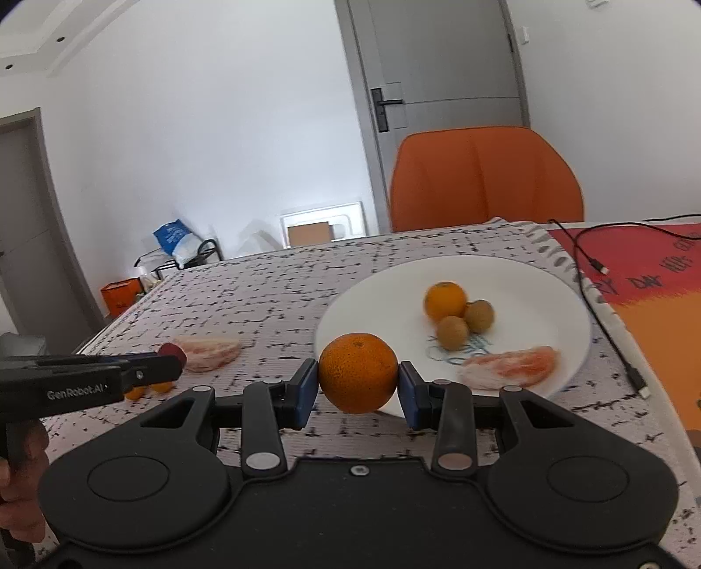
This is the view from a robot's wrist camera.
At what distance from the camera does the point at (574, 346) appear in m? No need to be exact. 0.17 m
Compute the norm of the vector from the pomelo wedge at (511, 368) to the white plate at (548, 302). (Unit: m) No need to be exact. 0.09 m
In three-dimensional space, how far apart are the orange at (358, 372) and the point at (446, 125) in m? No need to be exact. 1.61 m
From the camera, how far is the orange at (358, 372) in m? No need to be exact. 0.12 m
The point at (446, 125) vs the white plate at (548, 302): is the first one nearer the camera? no
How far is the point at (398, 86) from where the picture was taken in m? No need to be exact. 1.37 m
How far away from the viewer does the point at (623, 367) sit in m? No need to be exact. 0.17 m
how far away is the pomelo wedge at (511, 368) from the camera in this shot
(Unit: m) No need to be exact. 0.18 m
